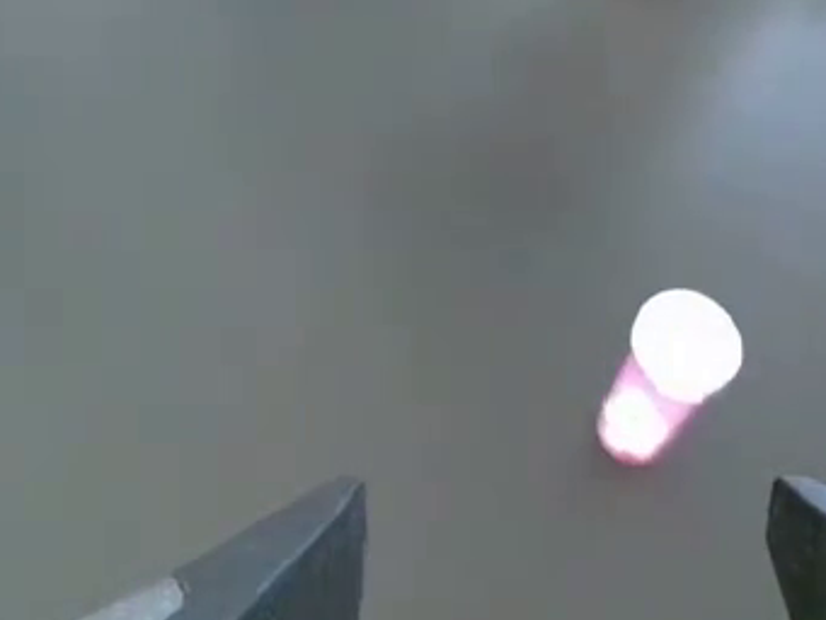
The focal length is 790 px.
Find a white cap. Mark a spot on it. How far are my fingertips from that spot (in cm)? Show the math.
Where the fingertips would meet: pixel (568, 519), depth ≈ 11.0 cm
White cap: pixel (686, 340), depth ≈ 20.3 cm
Forward = object depth − fingertip depth = 20.3 − 11.0 = 9.3 cm
Right of the fingertips ≈ 3.9 cm
Down from the fingertips ≈ -3.0 cm
Straight-line distance = √(forward² + right² + down²) = √(9.3² + 3.9² + (-3.0)²) = 10.5 cm
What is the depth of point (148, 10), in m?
0.318
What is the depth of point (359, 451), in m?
0.241
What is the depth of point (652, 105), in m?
0.325
